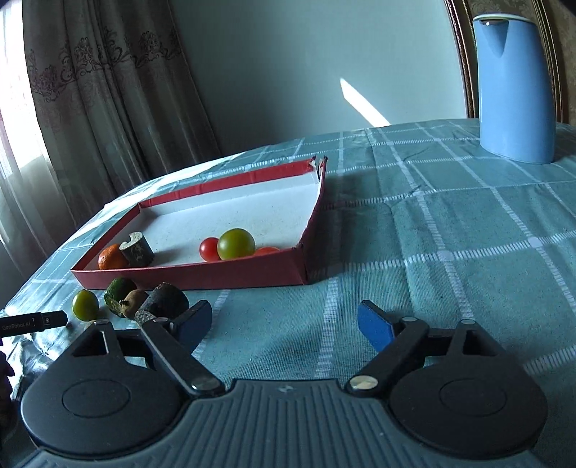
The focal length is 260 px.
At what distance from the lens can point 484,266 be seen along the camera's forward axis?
157 millimetres

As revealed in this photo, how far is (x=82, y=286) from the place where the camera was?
0.985 ft

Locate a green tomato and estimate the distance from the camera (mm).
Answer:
(236, 244), 225 mm

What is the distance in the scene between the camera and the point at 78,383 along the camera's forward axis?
1.75 inches

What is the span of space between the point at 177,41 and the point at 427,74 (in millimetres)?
1210

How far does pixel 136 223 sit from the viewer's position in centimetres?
40.7

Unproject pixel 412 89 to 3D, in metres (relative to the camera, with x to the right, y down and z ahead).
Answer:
(0.473, -0.558, 0.812)

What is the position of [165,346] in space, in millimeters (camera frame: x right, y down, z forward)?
(-36, 33, 72)

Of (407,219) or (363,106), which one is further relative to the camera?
(363,106)

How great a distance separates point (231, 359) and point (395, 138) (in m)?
0.459

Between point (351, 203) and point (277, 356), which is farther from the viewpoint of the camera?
point (351, 203)

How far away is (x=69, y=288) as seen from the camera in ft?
1.004

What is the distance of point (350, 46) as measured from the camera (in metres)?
0.816

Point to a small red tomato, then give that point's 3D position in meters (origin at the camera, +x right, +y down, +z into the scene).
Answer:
(210, 248), at (-0.071, 0.009, 0.248)

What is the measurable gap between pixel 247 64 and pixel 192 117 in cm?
41.2

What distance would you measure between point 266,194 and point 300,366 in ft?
0.837

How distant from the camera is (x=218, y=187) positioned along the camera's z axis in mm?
378

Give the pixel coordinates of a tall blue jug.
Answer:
[514,86]

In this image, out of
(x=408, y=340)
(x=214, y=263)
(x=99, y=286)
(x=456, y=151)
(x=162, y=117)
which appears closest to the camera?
(x=408, y=340)

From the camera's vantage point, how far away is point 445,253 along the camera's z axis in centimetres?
18.2

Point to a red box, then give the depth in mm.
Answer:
(223, 274), 206 mm
